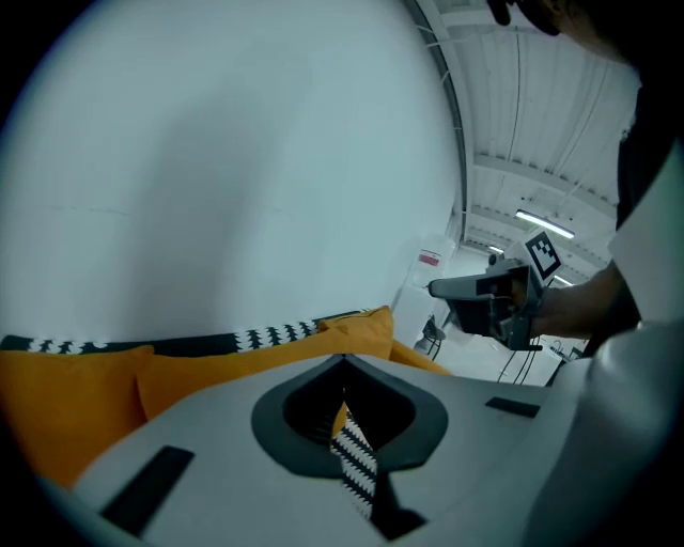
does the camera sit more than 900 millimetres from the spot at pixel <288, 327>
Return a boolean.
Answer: False
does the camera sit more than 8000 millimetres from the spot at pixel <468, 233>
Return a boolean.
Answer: False
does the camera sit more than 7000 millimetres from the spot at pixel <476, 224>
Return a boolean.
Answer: False
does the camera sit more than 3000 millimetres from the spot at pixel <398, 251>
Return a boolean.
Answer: False
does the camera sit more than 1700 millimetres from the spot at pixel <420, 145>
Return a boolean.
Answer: False
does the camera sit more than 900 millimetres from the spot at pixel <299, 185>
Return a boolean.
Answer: False
